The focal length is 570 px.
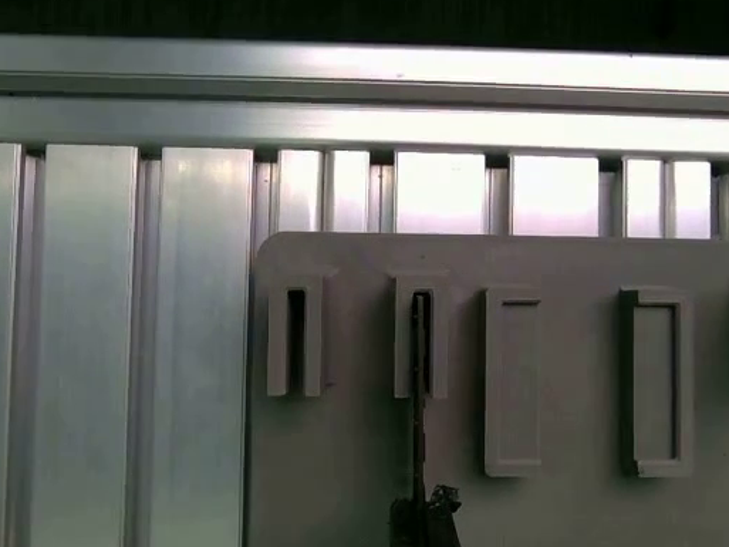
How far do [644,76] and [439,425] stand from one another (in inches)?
5.45

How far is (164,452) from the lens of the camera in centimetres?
18.8

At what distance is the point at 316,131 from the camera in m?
0.192

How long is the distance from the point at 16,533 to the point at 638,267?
0.226m

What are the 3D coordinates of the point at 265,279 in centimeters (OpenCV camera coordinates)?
(-3.2, 0.2, 18.6)

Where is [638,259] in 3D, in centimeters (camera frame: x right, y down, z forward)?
(9.1, -0.5, 18.3)

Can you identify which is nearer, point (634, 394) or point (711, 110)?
point (634, 394)

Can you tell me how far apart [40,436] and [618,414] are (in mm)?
192

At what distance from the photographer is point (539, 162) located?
0.628 feet

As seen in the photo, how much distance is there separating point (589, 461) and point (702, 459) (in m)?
0.038

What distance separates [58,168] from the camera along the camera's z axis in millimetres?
193

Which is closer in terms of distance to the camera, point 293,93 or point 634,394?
point 634,394

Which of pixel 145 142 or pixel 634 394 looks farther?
pixel 145 142

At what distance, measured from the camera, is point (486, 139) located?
19.2 cm

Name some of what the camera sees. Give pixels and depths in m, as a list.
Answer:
- flat grey plate (354, 473): 0.182 m

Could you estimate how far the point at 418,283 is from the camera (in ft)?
0.547

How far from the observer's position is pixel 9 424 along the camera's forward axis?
19.0cm

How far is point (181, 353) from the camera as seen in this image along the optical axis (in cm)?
19.0
